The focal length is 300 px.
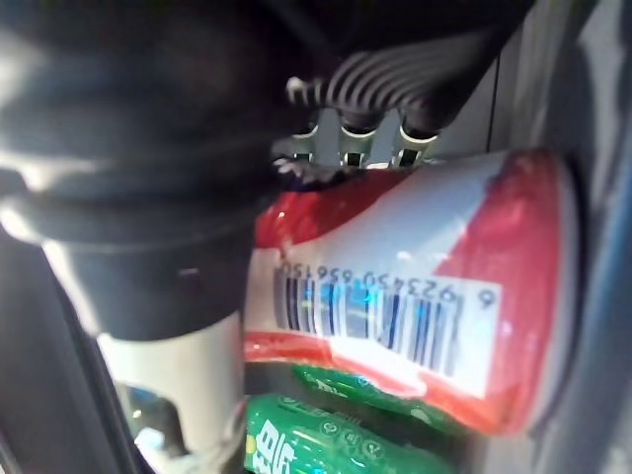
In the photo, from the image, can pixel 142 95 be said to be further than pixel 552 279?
No

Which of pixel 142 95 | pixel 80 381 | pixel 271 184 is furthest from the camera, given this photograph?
pixel 80 381

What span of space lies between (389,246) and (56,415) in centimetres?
37.1

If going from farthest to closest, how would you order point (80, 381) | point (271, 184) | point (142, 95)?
1. point (80, 381)
2. point (271, 184)
3. point (142, 95)

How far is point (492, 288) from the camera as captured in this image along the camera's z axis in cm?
7.0

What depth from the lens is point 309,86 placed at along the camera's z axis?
0.231 ft

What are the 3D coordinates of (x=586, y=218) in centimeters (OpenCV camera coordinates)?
(6.1, -0.7, 6.5)

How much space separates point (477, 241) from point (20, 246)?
13.06 inches

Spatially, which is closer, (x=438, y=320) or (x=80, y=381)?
(x=438, y=320)

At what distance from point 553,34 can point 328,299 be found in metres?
0.139

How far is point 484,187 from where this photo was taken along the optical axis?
0.242 feet

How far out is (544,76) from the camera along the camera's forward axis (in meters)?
0.127

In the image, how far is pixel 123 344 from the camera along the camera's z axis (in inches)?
2.45

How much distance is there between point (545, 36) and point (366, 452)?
260 millimetres

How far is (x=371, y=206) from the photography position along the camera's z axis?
0.272 ft

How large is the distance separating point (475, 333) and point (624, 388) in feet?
0.085

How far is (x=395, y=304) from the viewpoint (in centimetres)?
7.7

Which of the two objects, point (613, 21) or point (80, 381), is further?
point (80, 381)

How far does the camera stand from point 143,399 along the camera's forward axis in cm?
6.7

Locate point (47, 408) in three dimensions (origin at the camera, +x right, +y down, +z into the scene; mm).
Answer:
(-244, 150, 277)

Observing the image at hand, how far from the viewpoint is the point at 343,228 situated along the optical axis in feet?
0.277

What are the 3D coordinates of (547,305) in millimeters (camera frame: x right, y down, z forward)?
(52, 12, 65)

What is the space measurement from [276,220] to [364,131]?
6.5 centimetres
